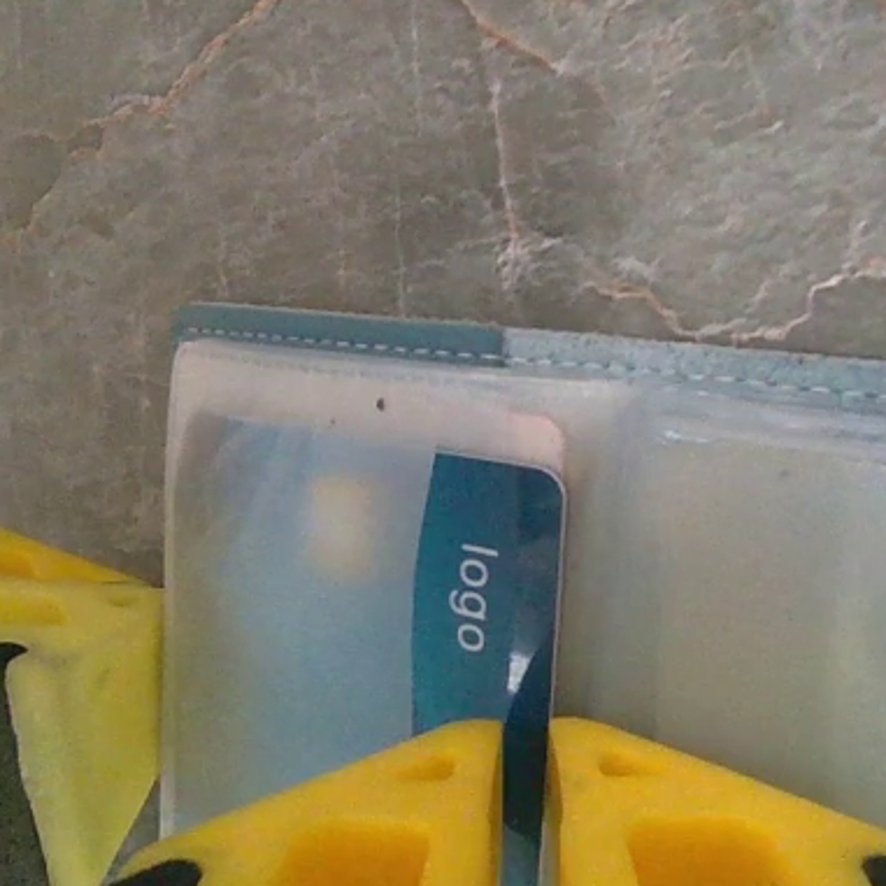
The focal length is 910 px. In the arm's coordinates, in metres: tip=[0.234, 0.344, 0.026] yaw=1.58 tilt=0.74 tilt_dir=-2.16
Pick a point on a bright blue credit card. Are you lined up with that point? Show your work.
Bright blue credit card: pixel (484, 617)
Spot straight below the gripper: (576, 730)
Offset right in the image ~ -0.006 m
Offset up in the image ~ 0.014 m
Image right, in the arm's axes = (cos(yaw), sin(yaw)) = (cos(1.58), sin(1.58)) = (-0.009, 1.000)
Image up, in the arm's axes = (-sin(yaw), cos(yaw)) = (-1.000, -0.009)
Move = offset right * image right + offset up * image up = -0.006 * (-0.009, 1.000) + 0.014 * (-1.000, -0.009) = (-0.014, -0.006) m
New position = tip + move = (0.234, 0.344) + (-0.014, -0.006) = (0.220, 0.338) m
Length of the move = sqrt((-0.014)**2 + (-0.006)**2) = 0.015 m
Lined up (within 0.02 m)? 0.015 < 0.02, so yes
